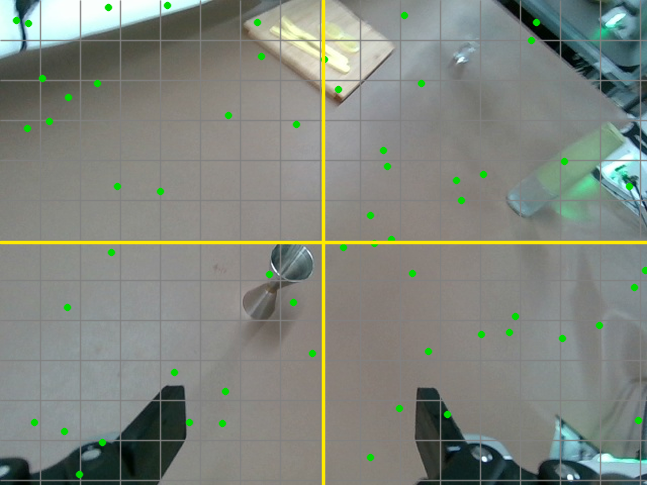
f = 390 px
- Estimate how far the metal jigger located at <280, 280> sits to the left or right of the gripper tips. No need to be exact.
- 4 centimeters left
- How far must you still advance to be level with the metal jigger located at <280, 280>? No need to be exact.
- Around 23 centimeters
